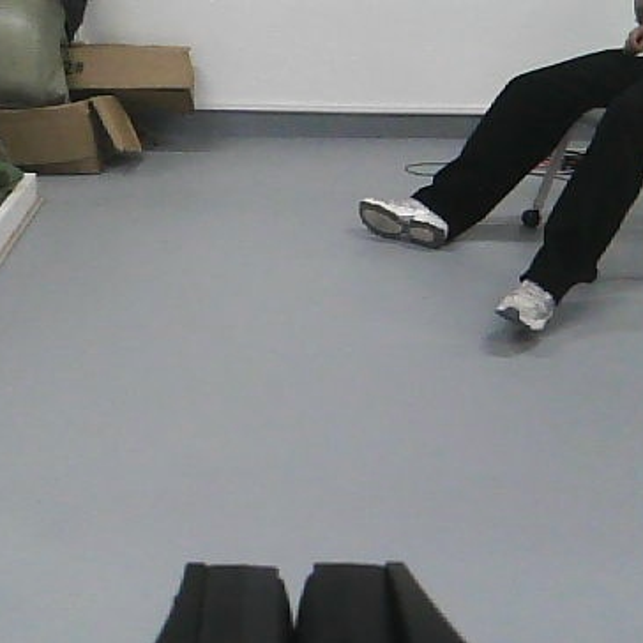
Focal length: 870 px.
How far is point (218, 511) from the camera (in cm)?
153.5
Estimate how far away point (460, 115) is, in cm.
360.5
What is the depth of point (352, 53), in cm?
348.3
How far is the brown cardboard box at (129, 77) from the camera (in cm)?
309.3
